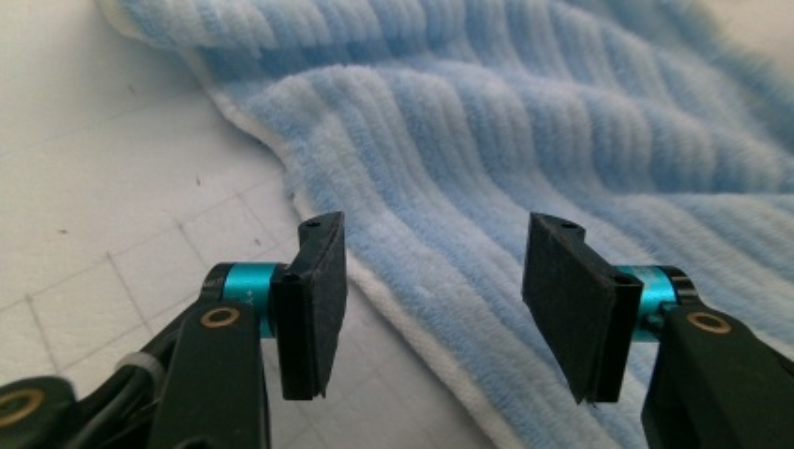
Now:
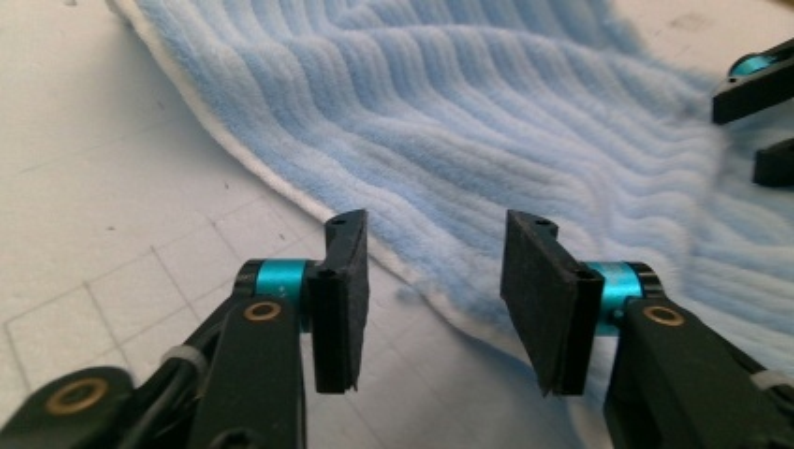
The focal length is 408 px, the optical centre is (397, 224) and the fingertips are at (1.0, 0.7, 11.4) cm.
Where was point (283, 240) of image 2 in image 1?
[258, 246]
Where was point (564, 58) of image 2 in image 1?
[597, 31]
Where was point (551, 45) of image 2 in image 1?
[585, 17]
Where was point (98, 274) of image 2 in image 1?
[43, 285]
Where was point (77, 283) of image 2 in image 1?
[19, 296]
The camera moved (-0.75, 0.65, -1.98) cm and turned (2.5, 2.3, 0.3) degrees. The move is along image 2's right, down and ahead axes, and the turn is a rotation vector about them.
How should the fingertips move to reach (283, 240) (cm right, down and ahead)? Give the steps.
Match in image 1: (258, 246)
Lens distortion: small
With the camera's turn undone = (258, 246) rotated by (-2.5, -2.3, -0.3) degrees = (239, 265)
Disparity in x = 239 − 283 = -44 px
Pixels from centre = 239 − 397 = -158 px
Depth = (focal length × move right − pixels from centre × move ahead) / disparity = (408 × (-0.75) − (-158) × (-1.98)) / (-44) = (-306 − 312.84) / (-44) = -618.84 / (-44) = 14.1 cm
Right of the camera = (x − centre x) × depth / focal length = (283 − 397) × 14.1 / 408 = -3.9 cm
Down from the camera = (y − centre y) × depth / focal length = (240 − 224) × 14.1 / 408 = 0.6 cm
Offset = (right, down, depth) − fingertips = (-3.9, 0.6, 14.1) − (1.0, 0.7, 11.4) = (-4.9, -0.1, 2.7) cm
Would the fingertips close on that exact spot? no
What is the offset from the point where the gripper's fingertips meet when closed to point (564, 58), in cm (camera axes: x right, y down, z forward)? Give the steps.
Match in image 1: (597, 31)
Lens distortion: small
With the camera's turn undone = (597, 31) rotated by (-2.5, -2.3, -0.3) degrees = (573, 55)
Disparity in x = 573 − 564 = 9 px, too small to triangulate
Depth by eye ≈ 22.1 cm
Right of the camera = (x − centre x) × depth / focal length = (564 − 397) × 22.1 / 408 = 9.0 cm
Down from the camera = (y − centre y) × depth / focal length = (58 − 224) × 22.1 / 408 = -9.0 cm
Offset = (right, down, depth) − fingertips = (9.0, -9.0, 22.1) − (1.0, 0.7, 11.4) = (8.0, -9.7, 10.7) cm
Would the fingertips close on that exact spot? no
